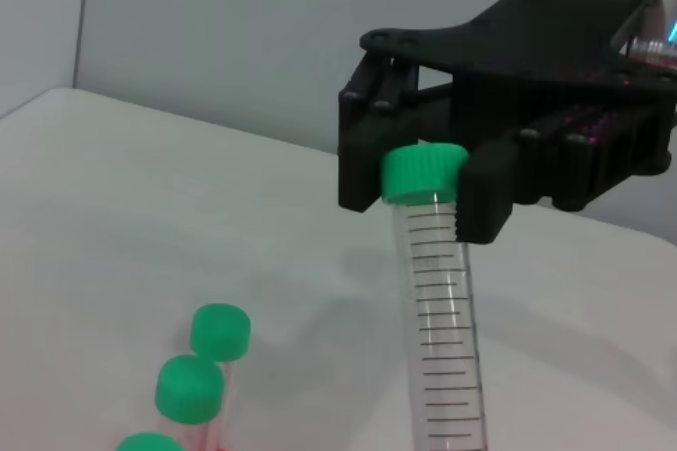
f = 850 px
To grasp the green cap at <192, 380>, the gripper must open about 20 millimetres.
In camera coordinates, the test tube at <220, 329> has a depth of 289 millimetres.
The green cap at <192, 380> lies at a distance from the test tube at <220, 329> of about 31 millimetres.
